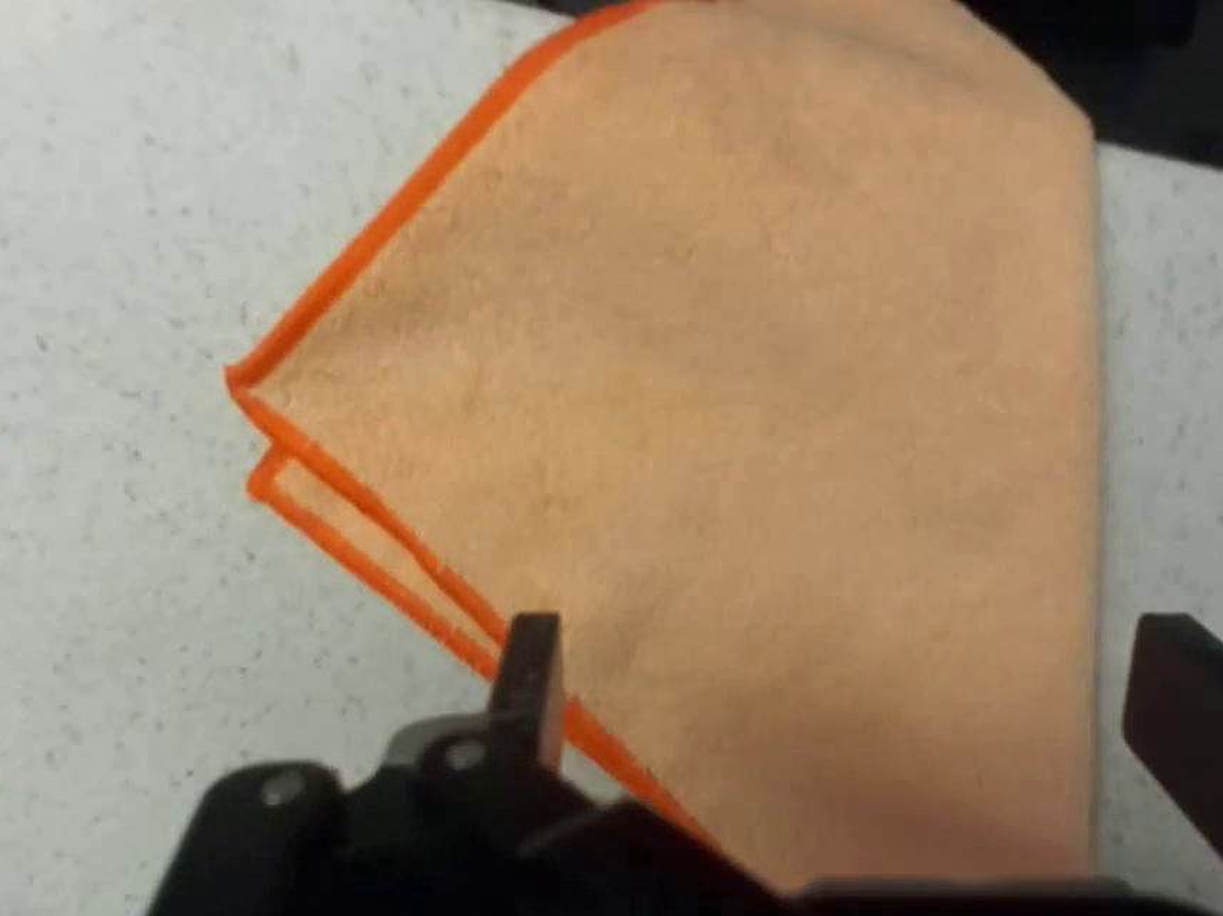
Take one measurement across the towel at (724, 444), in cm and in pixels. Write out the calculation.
True size ≈ 18.9 cm
Endpoints: (270, 444), (1097, 444)
Size in pixels = 1097 - 270 = 827 px
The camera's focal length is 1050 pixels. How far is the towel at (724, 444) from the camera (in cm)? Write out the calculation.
Depth = focal length * true size / size in pixels = 1050 * 18.9 / 827 = 24.0 cm
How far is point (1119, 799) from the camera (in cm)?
24.9
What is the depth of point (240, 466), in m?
0.25
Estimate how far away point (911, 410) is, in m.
0.24
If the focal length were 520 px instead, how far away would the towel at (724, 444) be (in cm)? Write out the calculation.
Depth = focal length * true size / size in pixels = 520 * 18.9 / 827 = 11.9 cm
